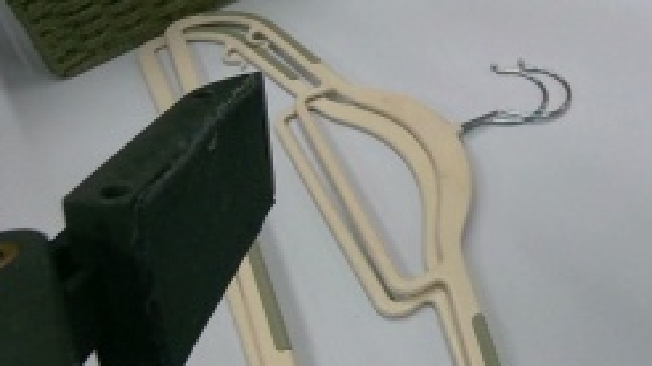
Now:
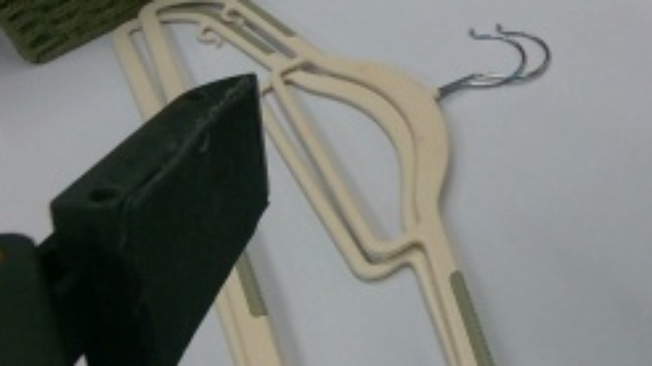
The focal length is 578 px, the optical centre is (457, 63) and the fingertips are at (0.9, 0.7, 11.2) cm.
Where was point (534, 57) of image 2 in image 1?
[555, 95]
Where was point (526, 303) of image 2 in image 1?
[546, 349]
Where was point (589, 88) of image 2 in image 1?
[610, 130]
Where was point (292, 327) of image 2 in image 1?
[315, 362]
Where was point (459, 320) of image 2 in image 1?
[481, 364]
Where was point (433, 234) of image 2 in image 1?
[456, 274]
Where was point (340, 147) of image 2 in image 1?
[364, 180]
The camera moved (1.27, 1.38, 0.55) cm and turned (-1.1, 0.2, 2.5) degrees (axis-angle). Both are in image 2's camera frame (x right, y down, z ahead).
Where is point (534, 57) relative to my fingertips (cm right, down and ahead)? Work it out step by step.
In image 1: (555, 95)
Lens distortion: small
Without the rotation = (555, 95) rotated by (1.1, -0.2, -2.5) degrees = (554, 80)
Parallax in y = 80 − 57 = 23 px
Pixels from centre = 80 − 63 = 17 px
Depth = (focal length × move down − pixels from centre × move ahead) ÷ parallax = (578 × 1.38 − 17 × 0.55) ÷ 23 = (797.64 − 9.35) ÷ 23 = 788.29 ÷ 23 = 34.3 cm
Right of the camera = (x − centre x) × depth ÷ focal length = (534 − 457) × 34.3 ÷ 578 = 4.6 cm
Down from the camera = (y − centre y) × depth ÷ focal length = (57 − 63) × 34.3 ÷ 578 = -0.4 cm
Offset = (right, down, depth) − fingertips = (4.6, -0.4, 34.3) − (0.9, 0.7, 11.2) = (3.7, -1.1, 23.1) cm
Between the fingers? no
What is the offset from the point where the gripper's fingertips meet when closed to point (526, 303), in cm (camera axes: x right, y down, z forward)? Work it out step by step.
In image 1: (546, 349)
Lens distortion: small
Without the rotation = (546, 349) rotated by (1.1, -0.2, -2.5) degrees = (555, 331)
Parallax in x = 555 − 526 = 29 px
Pixels from centre = 555 − 457 = 98 px
Depth = (focal length × move right − pixels from centre × move ahead) ÷ parallax = (578 × 1.27 − 98 × 0.55) ÷ 29 = (734.06 − 53.9) ÷ 29 = 680.16 ÷ 29 = 23.5 cm
Right of the camera = (x − centre x) × depth ÷ focal length = (526 − 457) × 23.5 ÷ 578 = 2.8 cm
Down from the camera = (y − centre y) × depth ÷ focal length = (303 − 63) × 23.5 ÷ 578 = 9.8 cm
Offset = (right, down, depth) − fingertips = (2.8, 9.8, 23.5) − (0.9, 0.7, 11.2) = (1.9, 9.1, 12.3) cm
Between the fingers? no
